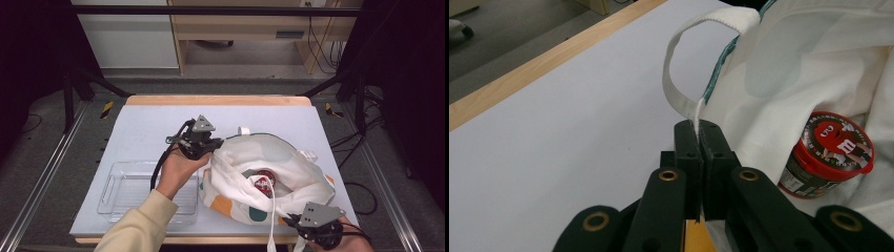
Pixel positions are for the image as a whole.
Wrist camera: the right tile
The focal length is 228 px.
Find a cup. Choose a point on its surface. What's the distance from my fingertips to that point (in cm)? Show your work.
Where the fingertips would meet: at (692, 139), depth: about 11.2 cm
Cup: at (829, 152), depth: about 19.2 cm
Forward = object depth - fingertip depth = 19.2 - 11.2 = 8.0 cm
Right of the fingertips: about 12.4 cm
Down from the fingertips: about 1.7 cm
Straight-line distance = sqrt(forward^2 + right^2 + down^2) = sqrt(8.0^2 + 12.4^2 + 1.7^2) = 14.9 cm
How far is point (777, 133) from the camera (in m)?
0.212
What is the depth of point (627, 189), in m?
0.252
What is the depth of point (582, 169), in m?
0.266
